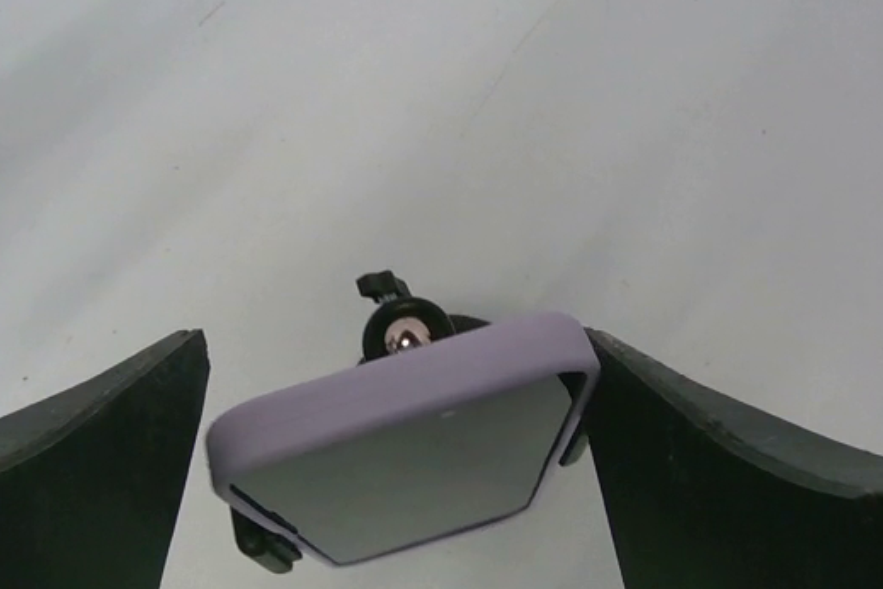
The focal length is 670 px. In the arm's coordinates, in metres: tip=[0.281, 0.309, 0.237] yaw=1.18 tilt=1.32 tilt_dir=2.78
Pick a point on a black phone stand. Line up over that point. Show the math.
Black phone stand: pixel (405, 329)
Spot straight below the gripper: (442, 473)
Error right in the image ~ 0.001 m
Error up in the image ~ 0.017 m
Image right, in the arm's axes = (cos(yaw), sin(yaw)) = (cos(1.18), sin(1.18)) = (0.381, 0.925)
Image up, in the arm's axes = (-sin(yaw), cos(yaw)) = (-0.925, 0.381)
Move = error right * image right + error up * image up = 0.001 * (0.381, 0.925) + 0.017 * (-0.925, 0.381) = (-0.015, 0.007) m
Goal = tip + move = (0.281, 0.309) + (-0.015, 0.007) = (0.266, 0.316) m
Length of the move = sqrt((-0.015)**2 + 0.007**2) = 0.017 m
Lined up already (within 0.02 m)? 0.017 < 0.02, so yes
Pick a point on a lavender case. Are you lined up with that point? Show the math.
Lavender case: pixel (404, 436)
Spot straight below the gripper: (442, 473)
Error right in the image ~ 0.004 m
Error up in the image ~ -0.021 m, after correcting for the viewing angle (in raw pixels, the point is above the landing spot)
Image right, in the arm's axes = (cos(yaw), sin(yaw)) = (cos(1.18), sin(1.18)) = (0.381, 0.925)
Image up, in the arm's axes = (-sin(yaw), cos(yaw)) = (-0.925, 0.381)
Move = error right * image right + error up * image up = 0.004 * (0.381, 0.925) + (-0.021) * (-0.925, 0.381) = (0.021, -0.004) m
Goal = tip + move = (0.281, 0.309) + (0.021, -0.004) = (0.302, 0.305) m
Length of the move = sqrt(0.021**2 + (-0.004)**2) = 0.021 m
Lined up (within 0.02 m)? 0.021 >= 0.02, so no
